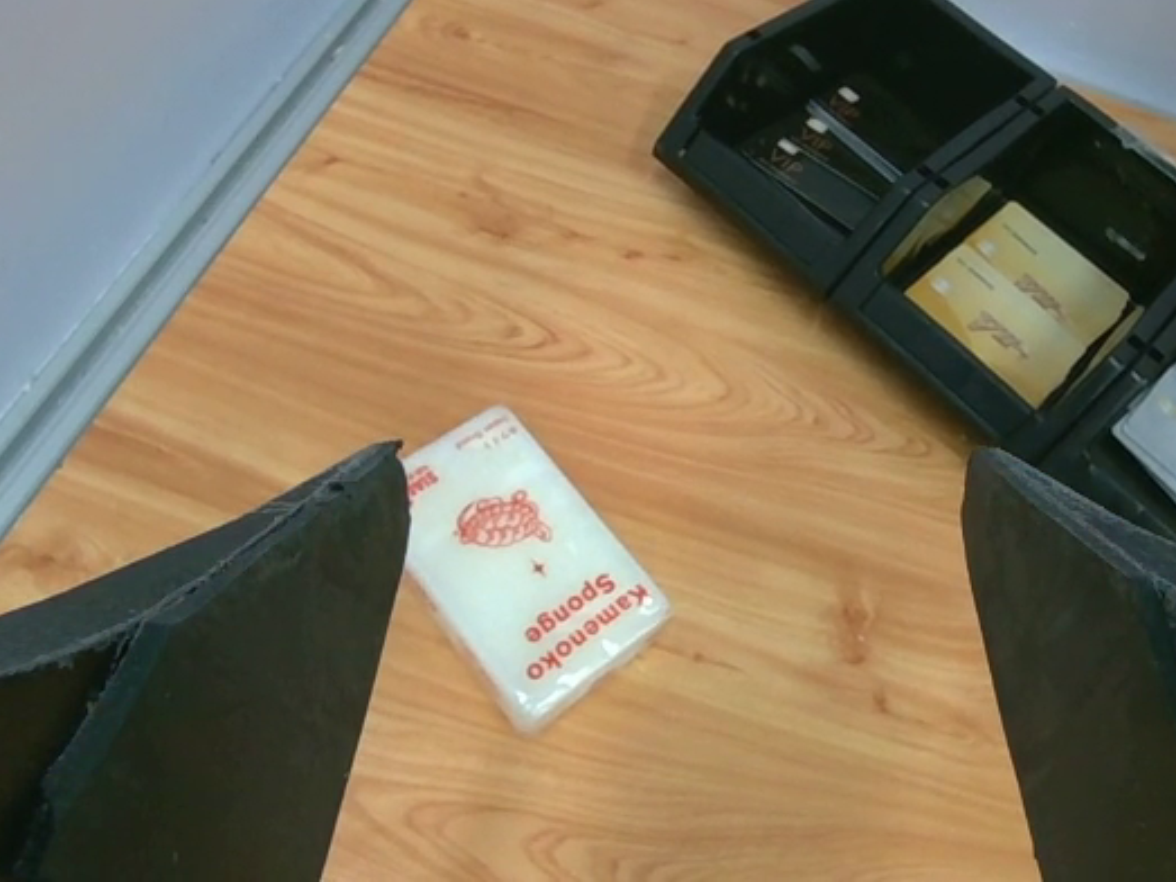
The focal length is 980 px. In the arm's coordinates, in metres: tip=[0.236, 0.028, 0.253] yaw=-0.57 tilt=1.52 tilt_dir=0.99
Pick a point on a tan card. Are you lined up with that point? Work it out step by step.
Tan card: pixel (974, 302)
Spot straight below the gripper: (554, 796)
Error right in the picture ~ 0.196 m
Error up in the picture ~ 0.246 m
Picture right, in the arm's axes = (cos(yaw), sin(yaw)) = (cos(-0.57), sin(-0.57)) = (0.842, -0.540)
Picture up, in the arm's axes = (-sin(yaw), cos(yaw)) = (0.540, 0.842)
Move = error right * picture right + error up * picture up = 0.196 * (0.842, -0.540) + 0.246 * (0.540, 0.842) = (0.298, 0.101) m
Target = tip + move = (0.236, 0.028) + (0.298, 0.101) = (0.534, 0.129) m
Length of the move = sqrt(0.298**2 + 0.101**2) = 0.315 m
Lined up (within 0.02 m)? 0.315 >= 0.02, so no
